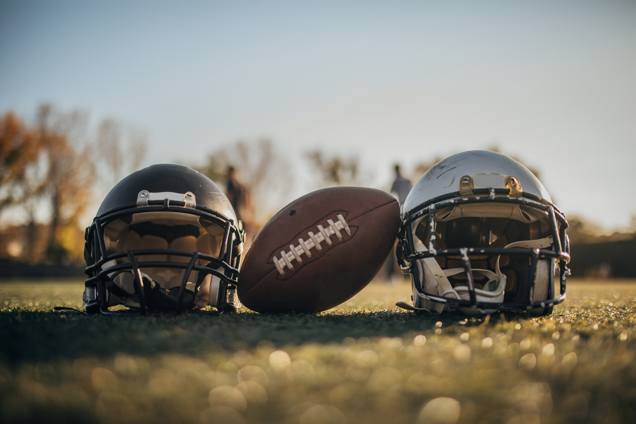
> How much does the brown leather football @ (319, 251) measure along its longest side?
27.1 centimetres.
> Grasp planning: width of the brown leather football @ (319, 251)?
16.3 centimetres.
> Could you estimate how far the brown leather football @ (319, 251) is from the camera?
69.1 centimetres.
